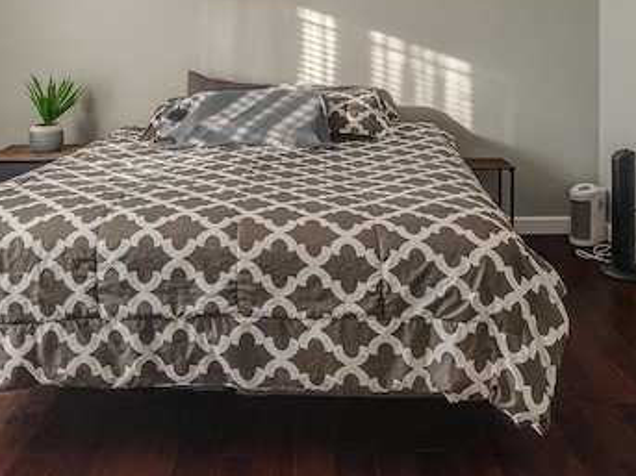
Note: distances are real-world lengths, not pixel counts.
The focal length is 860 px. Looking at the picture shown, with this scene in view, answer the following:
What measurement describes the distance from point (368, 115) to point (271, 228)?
1.97 m

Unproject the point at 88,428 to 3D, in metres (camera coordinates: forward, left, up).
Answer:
(2.55, 0.69, -0.57)

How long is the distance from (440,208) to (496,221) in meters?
0.16

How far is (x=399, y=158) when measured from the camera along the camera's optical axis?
3.49 meters

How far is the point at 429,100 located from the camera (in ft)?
16.2

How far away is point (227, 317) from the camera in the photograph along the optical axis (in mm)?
2291

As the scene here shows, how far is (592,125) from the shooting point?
501cm

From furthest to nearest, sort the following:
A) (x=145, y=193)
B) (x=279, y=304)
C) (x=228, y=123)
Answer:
(x=228, y=123) → (x=145, y=193) → (x=279, y=304)

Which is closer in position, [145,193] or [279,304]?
[279,304]

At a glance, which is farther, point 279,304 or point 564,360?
point 564,360

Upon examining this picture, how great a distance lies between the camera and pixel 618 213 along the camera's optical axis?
4.21 metres

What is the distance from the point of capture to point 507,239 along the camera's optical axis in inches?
91.7

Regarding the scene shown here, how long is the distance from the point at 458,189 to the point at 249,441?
1029mm

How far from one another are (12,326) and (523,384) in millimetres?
1358

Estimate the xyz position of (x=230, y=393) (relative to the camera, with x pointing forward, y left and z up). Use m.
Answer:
(2.80, 0.28, -0.51)

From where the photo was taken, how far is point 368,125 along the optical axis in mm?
4156

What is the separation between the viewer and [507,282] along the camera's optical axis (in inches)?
88.1

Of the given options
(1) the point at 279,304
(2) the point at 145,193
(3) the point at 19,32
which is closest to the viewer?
(1) the point at 279,304

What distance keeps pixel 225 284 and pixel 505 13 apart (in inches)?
127

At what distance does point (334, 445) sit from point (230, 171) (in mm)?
1156

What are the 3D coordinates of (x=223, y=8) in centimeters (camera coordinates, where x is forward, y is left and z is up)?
(486, 54, 131)

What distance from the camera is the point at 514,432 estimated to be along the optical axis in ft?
8.29
